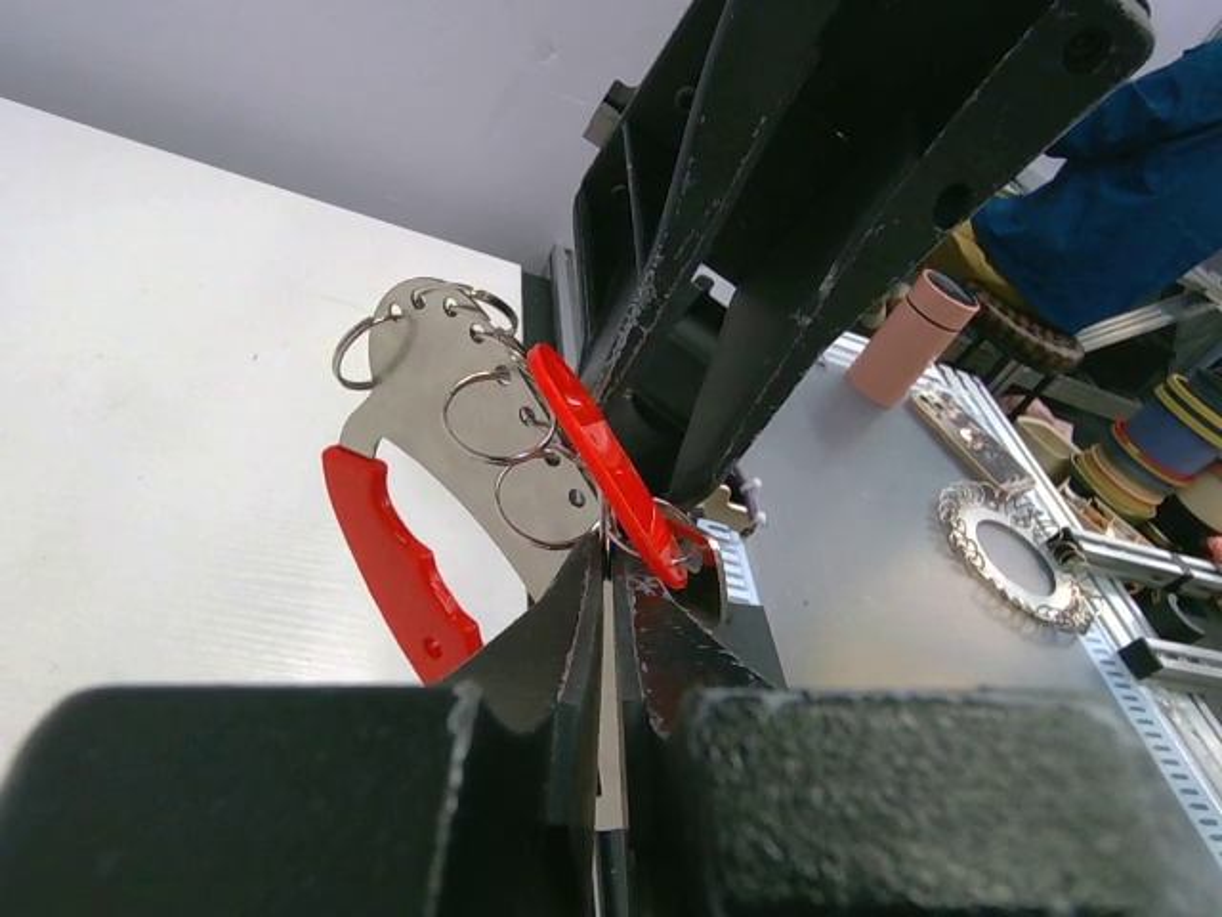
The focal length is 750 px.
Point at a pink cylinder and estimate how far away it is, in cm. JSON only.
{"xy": [915, 335], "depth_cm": 73.8}
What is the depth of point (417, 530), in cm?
43.4
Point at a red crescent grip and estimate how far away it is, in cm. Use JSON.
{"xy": [392, 562], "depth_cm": 18.5}
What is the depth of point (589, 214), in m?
0.188
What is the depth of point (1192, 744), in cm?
59.6
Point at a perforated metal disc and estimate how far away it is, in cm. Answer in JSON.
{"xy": [1011, 554], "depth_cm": 68.3}
